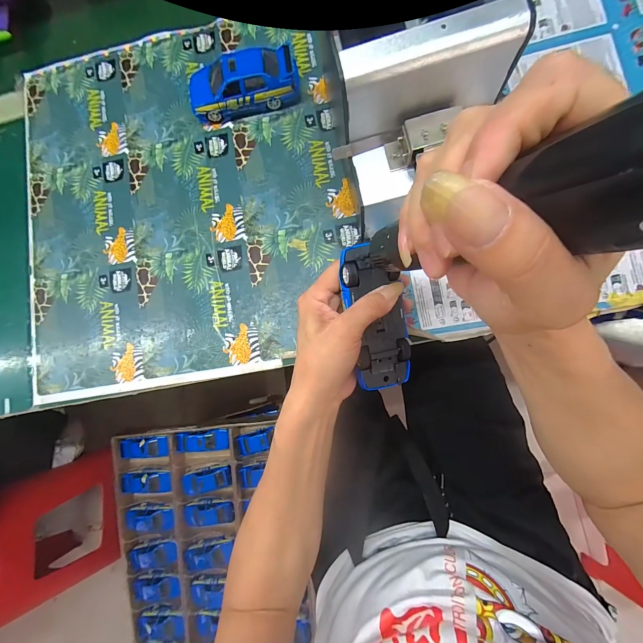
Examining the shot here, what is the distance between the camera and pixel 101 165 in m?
0.393

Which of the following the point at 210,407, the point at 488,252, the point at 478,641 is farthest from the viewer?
the point at 210,407

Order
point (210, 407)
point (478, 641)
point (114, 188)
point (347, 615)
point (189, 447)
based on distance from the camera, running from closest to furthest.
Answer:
point (478, 641)
point (347, 615)
point (114, 188)
point (189, 447)
point (210, 407)

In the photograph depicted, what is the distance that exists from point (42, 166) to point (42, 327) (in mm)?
216

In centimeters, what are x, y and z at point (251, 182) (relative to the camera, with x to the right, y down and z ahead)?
(-8.4, -16.6, 36.5)

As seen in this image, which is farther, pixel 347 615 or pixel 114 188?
pixel 114 188

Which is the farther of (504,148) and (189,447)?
(189,447)

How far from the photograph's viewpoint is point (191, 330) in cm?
35.3

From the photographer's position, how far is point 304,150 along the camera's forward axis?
0.360m

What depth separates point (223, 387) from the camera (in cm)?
117.6

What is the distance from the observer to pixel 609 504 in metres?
0.239

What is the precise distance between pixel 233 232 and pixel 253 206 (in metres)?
0.038

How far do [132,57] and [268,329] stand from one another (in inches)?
16.21

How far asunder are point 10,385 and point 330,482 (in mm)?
442

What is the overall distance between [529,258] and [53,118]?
0.589 metres

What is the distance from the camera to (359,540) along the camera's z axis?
1.306 ft

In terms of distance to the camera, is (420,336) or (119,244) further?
(119,244)

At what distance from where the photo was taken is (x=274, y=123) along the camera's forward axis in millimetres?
369

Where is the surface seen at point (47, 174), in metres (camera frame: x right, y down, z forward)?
(-0.362, -0.194, 0.403)

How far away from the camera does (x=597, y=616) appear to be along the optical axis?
0.345 m

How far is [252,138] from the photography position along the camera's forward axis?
0.371 m

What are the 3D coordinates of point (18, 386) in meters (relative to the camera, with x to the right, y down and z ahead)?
(-0.376, 0.081, 0.379)

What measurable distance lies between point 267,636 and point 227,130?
53.1cm
